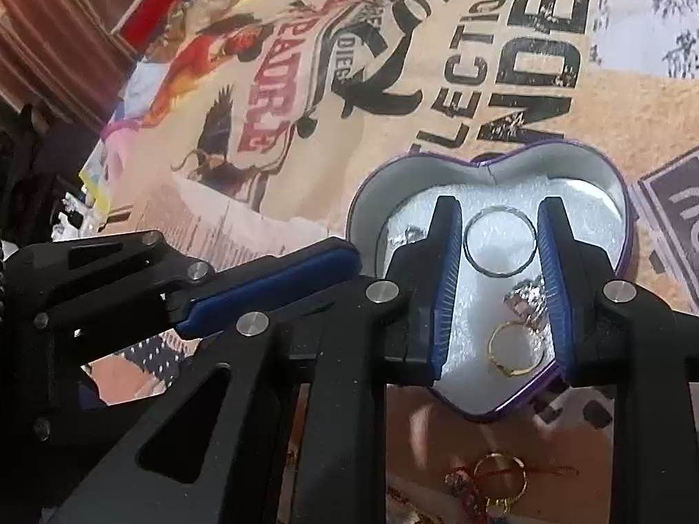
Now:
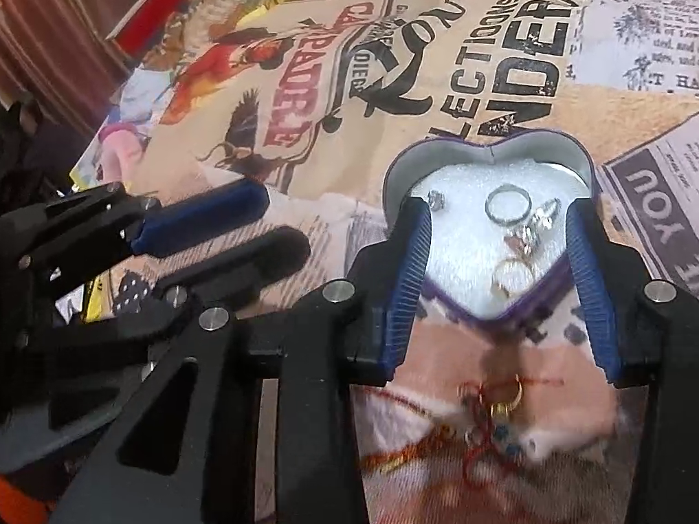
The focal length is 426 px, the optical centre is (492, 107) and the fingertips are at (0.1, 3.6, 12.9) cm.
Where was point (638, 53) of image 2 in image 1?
[679, 29]
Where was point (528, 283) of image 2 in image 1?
[534, 361]
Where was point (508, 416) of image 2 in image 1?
[508, 508]
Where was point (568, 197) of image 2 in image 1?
[590, 231]
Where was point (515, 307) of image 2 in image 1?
[514, 395]
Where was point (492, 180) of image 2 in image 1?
[492, 207]
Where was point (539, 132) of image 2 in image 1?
[553, 141]
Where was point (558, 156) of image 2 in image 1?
[580, 170]
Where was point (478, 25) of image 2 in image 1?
out of view
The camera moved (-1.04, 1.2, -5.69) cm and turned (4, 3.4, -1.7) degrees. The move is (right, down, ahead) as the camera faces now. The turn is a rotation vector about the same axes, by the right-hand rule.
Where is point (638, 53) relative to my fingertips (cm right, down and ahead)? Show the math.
Same point in image 1: (679, 29)
Lens distortion: too large to triangulate
Estimated depth: about 26.1 cm
Right of the camera: about 9.4 cm
Down from the camera: about -3.5 cm
Offset = (right, down, depth) - fingertips = (9.4, -3.5, 26.1) - (0.1, 3.6, 12.9) = (9.3, -7.1, 13.2) cm
Is that point where the fingertips would close? no
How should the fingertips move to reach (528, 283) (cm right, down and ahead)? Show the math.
Same point in image 1: (534, 361)
Lens distortion: too large to triangulate
Estimated depth: about 15.9 cm
Right of the camera: about 1.4 cm
Down from the camera: about 7.0 cm
Offset = (right, down, depth) - fingertips = (1.4, 7.0, 15.9) - (0.1, 3.6, 12.9) = (1.3, 3.4, 3.0) cm
Is that point where the fingertips would close? no
